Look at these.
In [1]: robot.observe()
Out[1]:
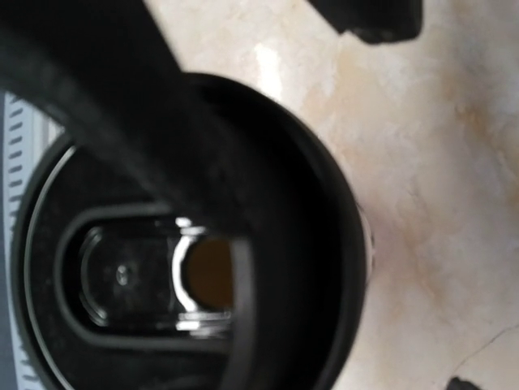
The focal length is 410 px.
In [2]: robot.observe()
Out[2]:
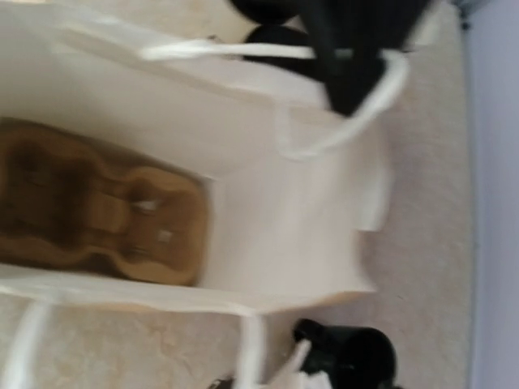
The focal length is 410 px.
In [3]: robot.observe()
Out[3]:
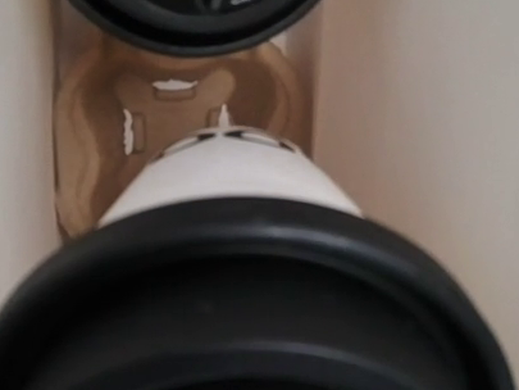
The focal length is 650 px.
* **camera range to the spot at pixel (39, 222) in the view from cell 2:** 33.6 cm.
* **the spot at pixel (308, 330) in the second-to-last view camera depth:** 41.2 cm.
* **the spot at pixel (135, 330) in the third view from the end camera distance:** 7.5 cm.
